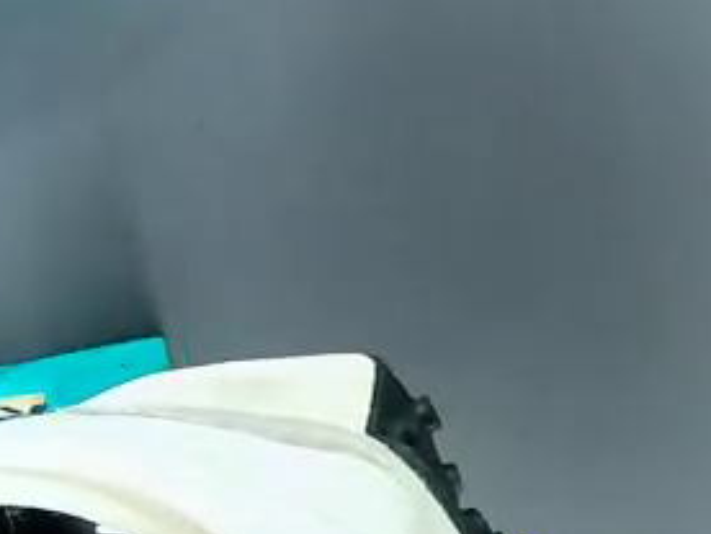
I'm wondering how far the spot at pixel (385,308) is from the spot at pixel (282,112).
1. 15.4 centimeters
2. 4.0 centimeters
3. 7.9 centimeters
1.
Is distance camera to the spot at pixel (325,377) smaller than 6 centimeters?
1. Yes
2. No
2.
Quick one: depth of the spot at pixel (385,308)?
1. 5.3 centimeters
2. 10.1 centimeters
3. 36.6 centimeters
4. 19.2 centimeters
3.
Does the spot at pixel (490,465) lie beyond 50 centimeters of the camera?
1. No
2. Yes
1.
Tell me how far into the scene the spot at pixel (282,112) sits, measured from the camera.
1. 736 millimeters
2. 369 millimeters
2.
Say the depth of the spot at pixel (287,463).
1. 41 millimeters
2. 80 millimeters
2.
